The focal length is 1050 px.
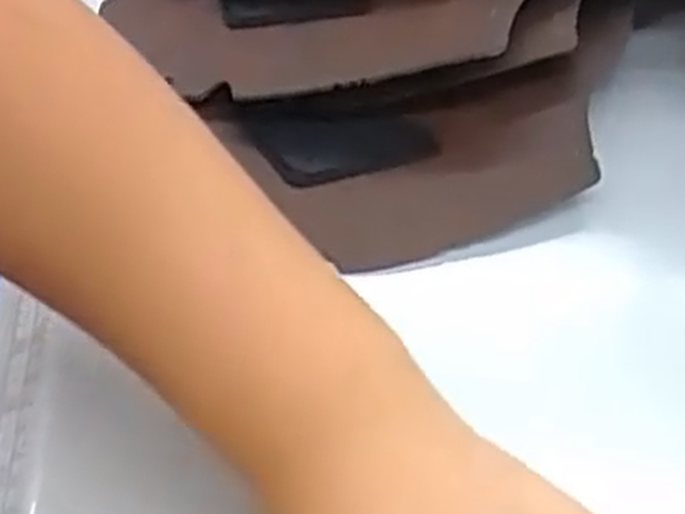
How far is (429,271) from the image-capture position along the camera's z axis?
41.4 cm

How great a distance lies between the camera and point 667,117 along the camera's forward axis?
0.466 m

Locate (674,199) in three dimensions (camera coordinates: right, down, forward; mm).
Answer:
(143, -25, 450)

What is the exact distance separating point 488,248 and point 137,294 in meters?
0.172

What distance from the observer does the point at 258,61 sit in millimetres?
444

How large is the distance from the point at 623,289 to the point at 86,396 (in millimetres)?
222

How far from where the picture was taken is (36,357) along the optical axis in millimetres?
381

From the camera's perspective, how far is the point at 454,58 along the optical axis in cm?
43.2

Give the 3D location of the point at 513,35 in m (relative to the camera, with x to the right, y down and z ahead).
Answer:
(0.073, -0.094, 0.437)

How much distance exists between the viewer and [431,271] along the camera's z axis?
1.359 feet

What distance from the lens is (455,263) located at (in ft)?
1.372

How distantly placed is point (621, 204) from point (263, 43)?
16.9 centimetres

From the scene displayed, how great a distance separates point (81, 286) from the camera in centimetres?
30.6

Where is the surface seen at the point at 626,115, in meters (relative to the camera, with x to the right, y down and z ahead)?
(0.126, -0.063, 0.459)

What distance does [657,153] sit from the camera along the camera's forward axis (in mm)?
455

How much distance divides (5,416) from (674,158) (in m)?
0.293
